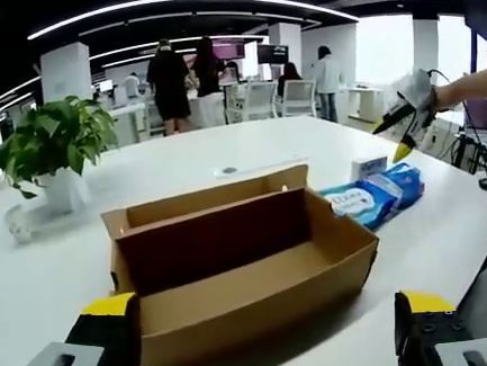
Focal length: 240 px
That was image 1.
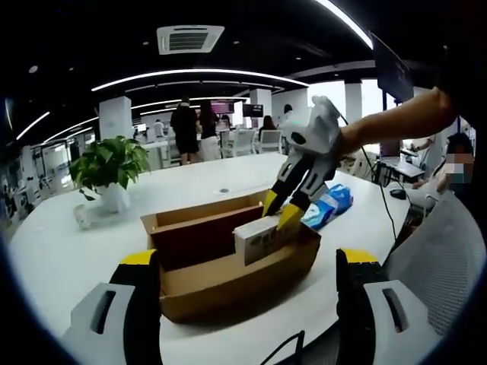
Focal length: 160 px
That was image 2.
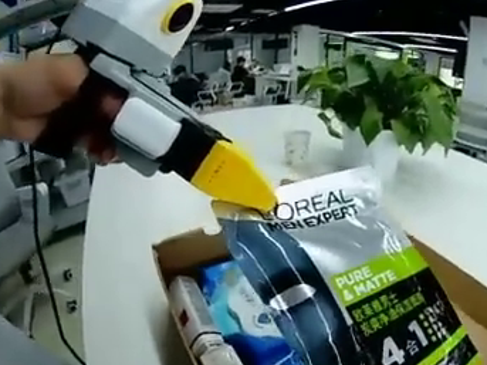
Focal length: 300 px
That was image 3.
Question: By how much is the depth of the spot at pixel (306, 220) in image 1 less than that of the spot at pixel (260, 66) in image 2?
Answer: 3.774 meters

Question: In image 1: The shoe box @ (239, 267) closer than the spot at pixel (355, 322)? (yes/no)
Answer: no

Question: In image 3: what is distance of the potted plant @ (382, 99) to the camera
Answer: around 0.553 meters

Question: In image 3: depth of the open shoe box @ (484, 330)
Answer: around 0.222 meters

